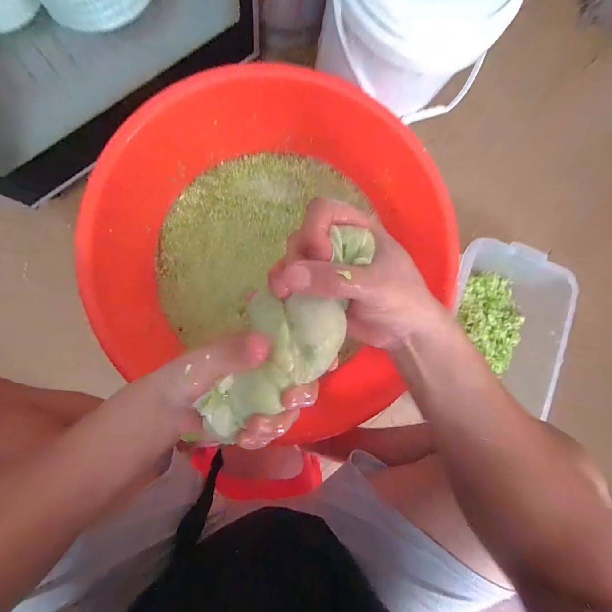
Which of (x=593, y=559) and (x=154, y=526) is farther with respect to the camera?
(x=154, y=526)

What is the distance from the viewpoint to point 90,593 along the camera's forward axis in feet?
0.96

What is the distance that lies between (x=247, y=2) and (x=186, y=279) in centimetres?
52.0

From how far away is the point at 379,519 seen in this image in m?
0.37

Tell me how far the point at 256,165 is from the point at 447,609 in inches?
31.71

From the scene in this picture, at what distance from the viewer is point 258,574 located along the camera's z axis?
0.34m

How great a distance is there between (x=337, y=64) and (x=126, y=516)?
827mm

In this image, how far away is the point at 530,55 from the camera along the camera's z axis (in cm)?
83.0

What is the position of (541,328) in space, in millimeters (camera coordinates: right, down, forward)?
(500, 48, 598)

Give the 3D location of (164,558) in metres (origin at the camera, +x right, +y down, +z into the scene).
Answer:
(-0.165, 0.296, 0.330)

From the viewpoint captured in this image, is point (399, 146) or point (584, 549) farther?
point (399, 146)

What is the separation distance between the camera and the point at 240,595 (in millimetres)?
327

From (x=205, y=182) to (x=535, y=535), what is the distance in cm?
74.9

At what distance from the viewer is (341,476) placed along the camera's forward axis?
1.416 feet

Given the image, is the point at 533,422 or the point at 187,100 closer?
the point at 533,422

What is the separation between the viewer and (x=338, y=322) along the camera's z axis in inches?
7.60

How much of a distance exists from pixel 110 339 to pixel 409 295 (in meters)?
0.49

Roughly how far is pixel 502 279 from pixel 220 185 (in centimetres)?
69.3

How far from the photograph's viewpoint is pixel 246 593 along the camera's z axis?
32.9 centimetres

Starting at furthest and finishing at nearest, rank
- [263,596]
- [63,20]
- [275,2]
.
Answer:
[275,2]
[63,20]
[263,596]

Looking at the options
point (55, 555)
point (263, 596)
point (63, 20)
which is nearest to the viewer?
point (55, 555)

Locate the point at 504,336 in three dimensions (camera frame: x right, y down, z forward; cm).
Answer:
(44.0, 6.9, 62.4)

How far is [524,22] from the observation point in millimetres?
845
